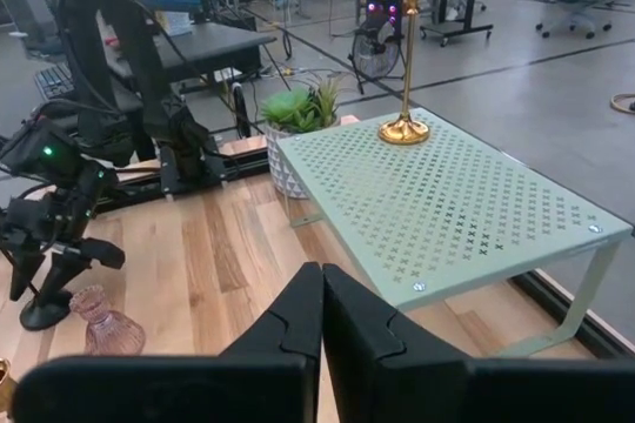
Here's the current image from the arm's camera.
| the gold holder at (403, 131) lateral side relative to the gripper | right |
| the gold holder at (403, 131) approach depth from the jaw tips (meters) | 0.403 |
